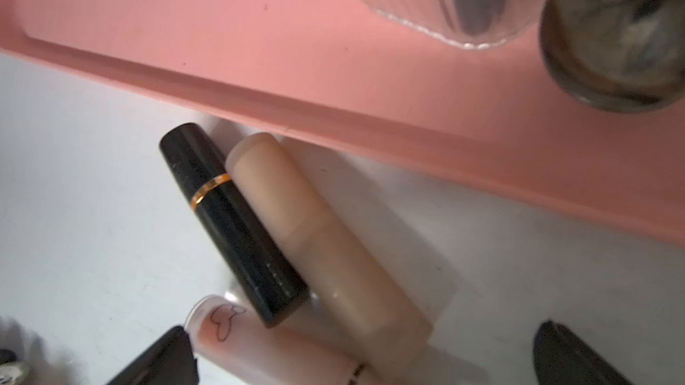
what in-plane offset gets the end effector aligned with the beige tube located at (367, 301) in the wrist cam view 0.0 cm to the right, then 0.4 cm up
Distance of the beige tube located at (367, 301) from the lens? approximately 10.1 cm
